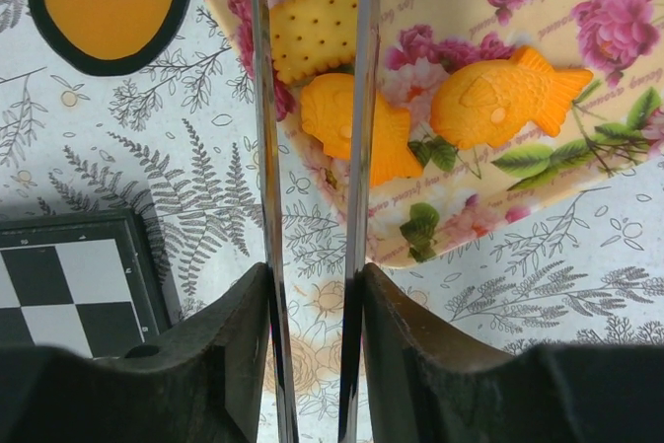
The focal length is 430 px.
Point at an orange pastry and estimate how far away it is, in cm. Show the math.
Location: (497, 94)
Edge pixels: (431, 111), (588, 82)
Apparent size = sqrt((588 - 431)^2 + (111 - 82)^2) = 160 px
Real size: about 6.2 cm
Depth = focal length * real size / apparent size = 430 * 6.2 / 160 = 16.7 cm
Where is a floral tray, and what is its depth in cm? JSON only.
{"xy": [640, 30], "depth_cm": 16.9}
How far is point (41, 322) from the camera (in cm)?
24.2
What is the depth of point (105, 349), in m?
0.242
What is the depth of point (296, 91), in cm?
19.3
